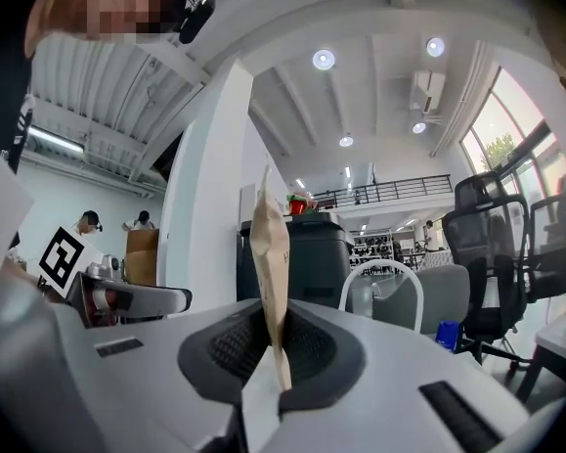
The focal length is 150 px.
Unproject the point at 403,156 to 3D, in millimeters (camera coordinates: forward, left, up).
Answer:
(4606, -4770, 2769)

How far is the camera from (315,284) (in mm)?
570

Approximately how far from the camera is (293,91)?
11.692 ft

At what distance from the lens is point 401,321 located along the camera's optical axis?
0.439 m

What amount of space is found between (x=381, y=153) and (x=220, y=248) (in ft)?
21.973

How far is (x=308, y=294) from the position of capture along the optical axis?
567mm

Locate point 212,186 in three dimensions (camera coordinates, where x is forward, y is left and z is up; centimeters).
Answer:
(57.5, 29.7, 17.0)

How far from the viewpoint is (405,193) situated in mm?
4565

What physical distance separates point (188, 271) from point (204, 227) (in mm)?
175

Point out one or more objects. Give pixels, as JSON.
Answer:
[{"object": "wrapper", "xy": [270, 262]}]

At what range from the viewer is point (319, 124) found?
4768 mm

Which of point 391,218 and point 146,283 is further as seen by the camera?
point 391,218

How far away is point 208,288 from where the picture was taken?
1.659 feet

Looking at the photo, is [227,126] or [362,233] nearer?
[227,126]

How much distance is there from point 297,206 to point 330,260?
0.267m

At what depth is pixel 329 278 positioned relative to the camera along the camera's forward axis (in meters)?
0.565

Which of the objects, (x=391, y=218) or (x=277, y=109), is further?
(x=391, y=218)

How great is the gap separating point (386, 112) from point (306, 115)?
2.816 metres
